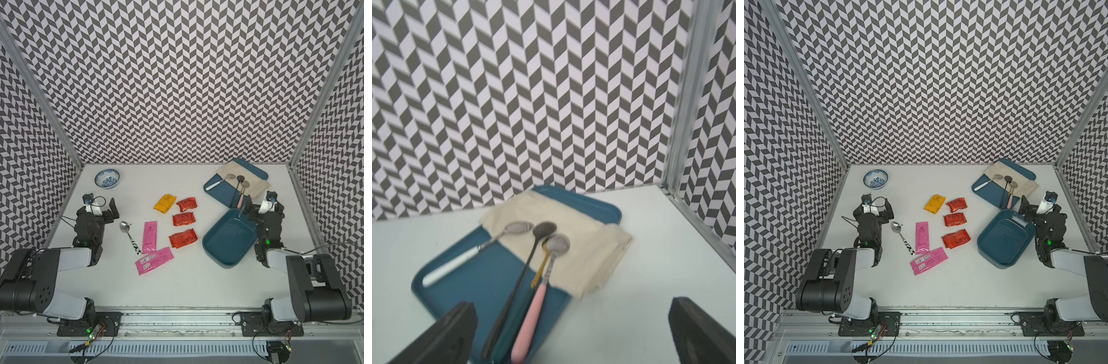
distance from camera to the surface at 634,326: 225 millimeters
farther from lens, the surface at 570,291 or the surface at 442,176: The surface at 442,176
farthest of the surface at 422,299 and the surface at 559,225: The surface at 559,225
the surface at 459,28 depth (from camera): 350 millimeters
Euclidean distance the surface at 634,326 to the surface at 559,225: 175 millimeters
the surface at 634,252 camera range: 321 millimeters
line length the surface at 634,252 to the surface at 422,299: 311 millimeters
